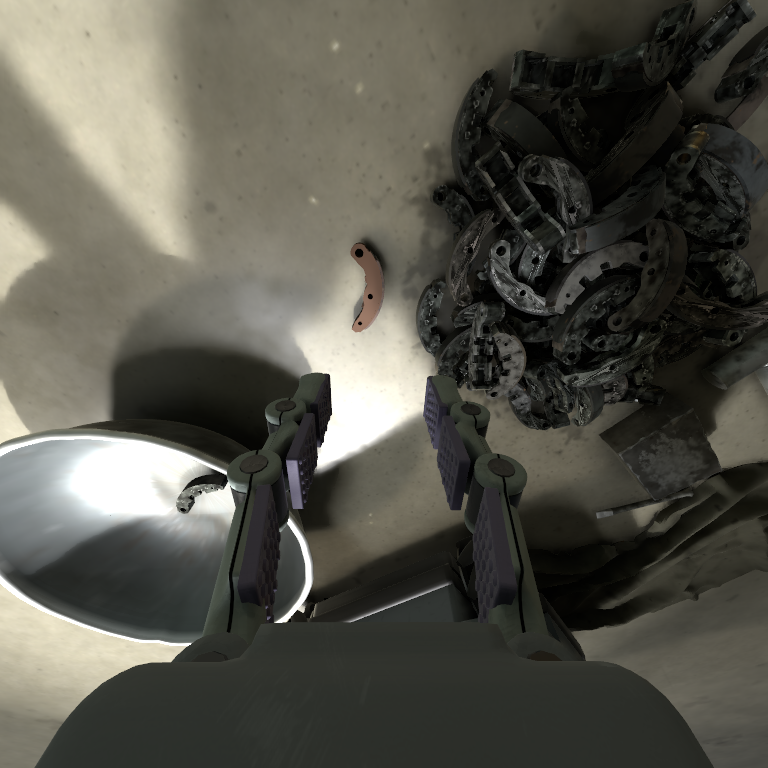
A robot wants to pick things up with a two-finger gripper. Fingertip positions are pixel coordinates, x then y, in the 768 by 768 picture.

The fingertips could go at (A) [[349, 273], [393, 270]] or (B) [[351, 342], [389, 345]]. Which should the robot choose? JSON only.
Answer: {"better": "A", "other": "misses"}

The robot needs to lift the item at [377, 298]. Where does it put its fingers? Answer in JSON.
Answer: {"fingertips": [[353, 288], [394, 288]]}

